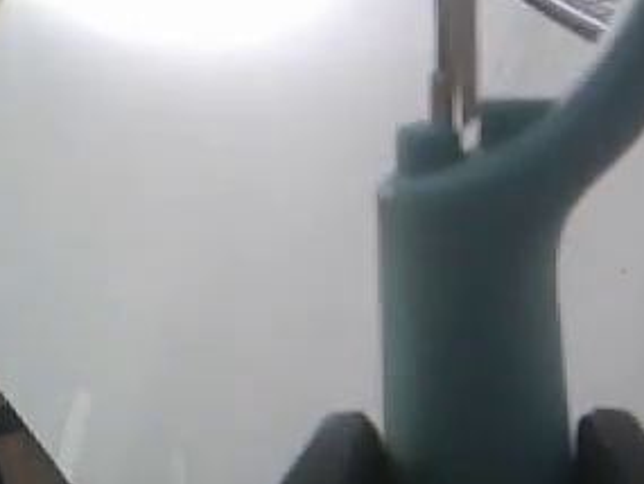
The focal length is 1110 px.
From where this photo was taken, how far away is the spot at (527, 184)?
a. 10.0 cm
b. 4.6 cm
a. 10.0 cm
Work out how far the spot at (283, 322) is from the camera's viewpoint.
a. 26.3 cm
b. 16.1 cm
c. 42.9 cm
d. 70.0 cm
c. 42.9 cm
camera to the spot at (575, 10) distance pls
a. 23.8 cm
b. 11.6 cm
a. 23.8 cm
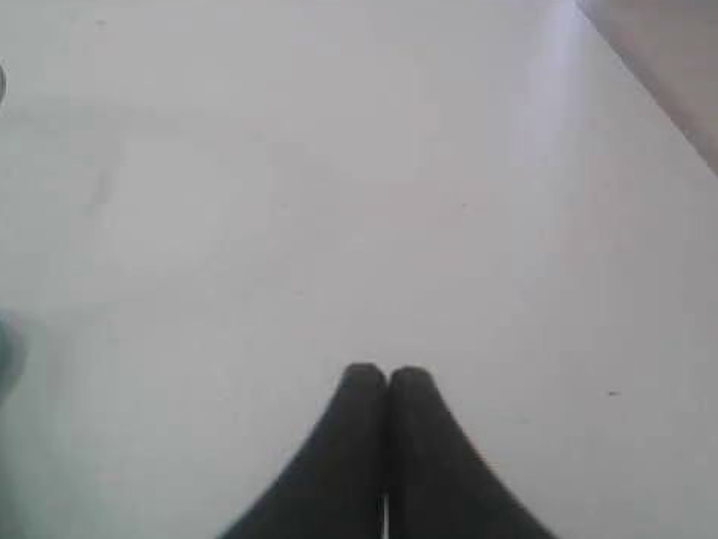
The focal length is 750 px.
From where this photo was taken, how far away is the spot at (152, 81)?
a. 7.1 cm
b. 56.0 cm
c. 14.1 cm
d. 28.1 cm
b. 56.0 cm
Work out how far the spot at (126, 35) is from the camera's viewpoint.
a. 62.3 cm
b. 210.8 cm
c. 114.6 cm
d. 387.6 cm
a. 62.3 cm
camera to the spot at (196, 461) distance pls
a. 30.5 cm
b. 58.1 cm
a. 30.5 cm
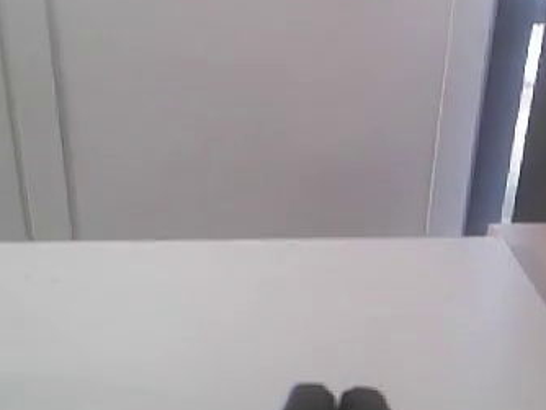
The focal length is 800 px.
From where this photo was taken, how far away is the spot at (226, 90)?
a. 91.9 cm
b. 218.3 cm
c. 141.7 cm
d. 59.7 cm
a. 91.9 cm
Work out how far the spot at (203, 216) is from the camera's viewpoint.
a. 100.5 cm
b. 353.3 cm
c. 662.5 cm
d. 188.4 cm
a. 100.5 cm
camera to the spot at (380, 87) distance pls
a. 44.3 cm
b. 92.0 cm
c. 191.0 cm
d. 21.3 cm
b. 92.0 cm
